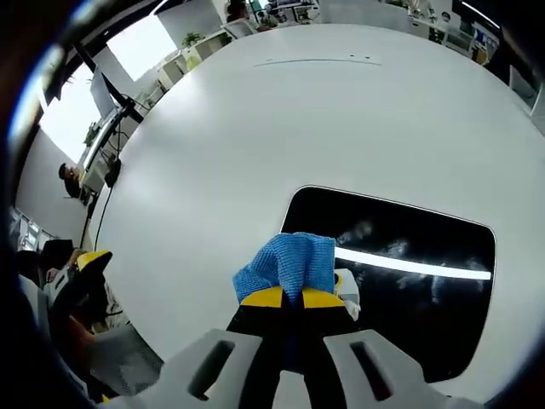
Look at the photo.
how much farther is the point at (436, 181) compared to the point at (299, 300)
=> 3.8 cm
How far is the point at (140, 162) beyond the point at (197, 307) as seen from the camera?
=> 15.7 cm
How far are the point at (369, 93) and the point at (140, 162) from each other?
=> 47.3 cm
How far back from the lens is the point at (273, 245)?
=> 11.1 cm
